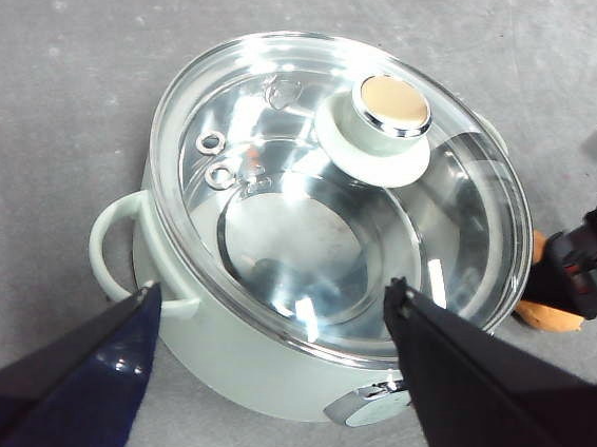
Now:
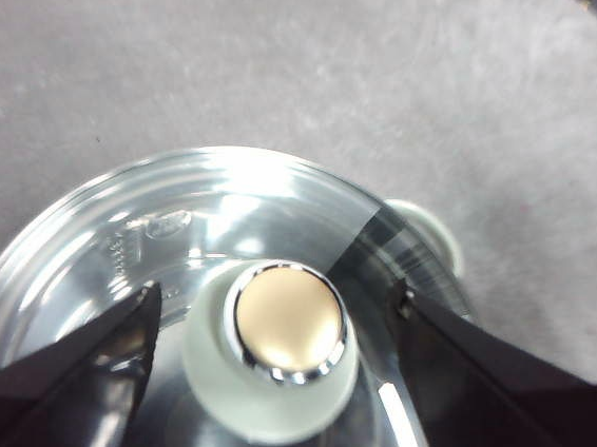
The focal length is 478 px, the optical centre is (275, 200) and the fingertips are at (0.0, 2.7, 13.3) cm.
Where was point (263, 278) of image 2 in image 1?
[378, 80]
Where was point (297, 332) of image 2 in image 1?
[402, 111]
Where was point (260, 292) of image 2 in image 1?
[376, 86]
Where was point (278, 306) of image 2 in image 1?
[388, 95]
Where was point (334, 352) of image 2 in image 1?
[425, 125]
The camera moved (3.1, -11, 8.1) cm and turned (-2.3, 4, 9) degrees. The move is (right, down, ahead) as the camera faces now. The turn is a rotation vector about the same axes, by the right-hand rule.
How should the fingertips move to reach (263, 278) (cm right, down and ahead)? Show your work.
In image 1: (378, 80)
Lens distortion: small
Without the rotation = (378, 80) rotated by (2.3, -4, -9) degrees = (323, 49)
Shift in y = 49 - 278 = -229 px
Pixels from centre = 49 - 200 = -151 px
Depth = (focal length * move down - pixels from centre * move ahead) / shift = (478 * (-11) - (-151) * 8.1) / (-229) = (-5258 - (-1223.1)) / (-229) = -4034.9 / (-229) = 17.6 cm
Right of the camera = (x - centre x) * depth / focal length = (263 - 275) * 17.6 / 478 = -0.4 cm
Down from the camera = (y - centre y) * depth / focal length = (278 - 200) * 17.6 / 478 = 2.9 cm
Offset = (right, down, depth) - fingertips = (-0.4, 2.9, 17.6) - (0.0, 2.7, 13.3) = (-0.4, 0.2, 4.3) cm
Between the fingers? no
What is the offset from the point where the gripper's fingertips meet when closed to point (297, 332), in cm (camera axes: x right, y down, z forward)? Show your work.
In image 1: (402, 111)
Lens distortion: small
Without the rotation = (402, 111) rotated by (2.3, -4, -9) degrees = (351, 76)
Shift in y = 76 - 332 = -256 px
Pixels from centre = 76 - 200 = -124 px
Depth = (focal length * move down - pixels from centre * move ahead) / shift = (478 * (-11) - (-124) * 8.1) / (-256) = (-5258 - (-1004.4)) / (-256) = -4253.6 / (-256) = 16.6 cm
Right of the camera = (x - centre x) * depth / focal length = (297 - 275) * 16.6 / 478 = 0.8 cm
Down from the camera = (y - centre y) * depth / focal length = (332 - 200) * 16.6 / 478 = 4.6 cm
Offset = (right, down, depth) - fingertips = (0.8, 4.6, 16.6) - (0.0, 2.7, 13.3) = (0.8, 1.9, 3.3) cm
Between the fingers? no
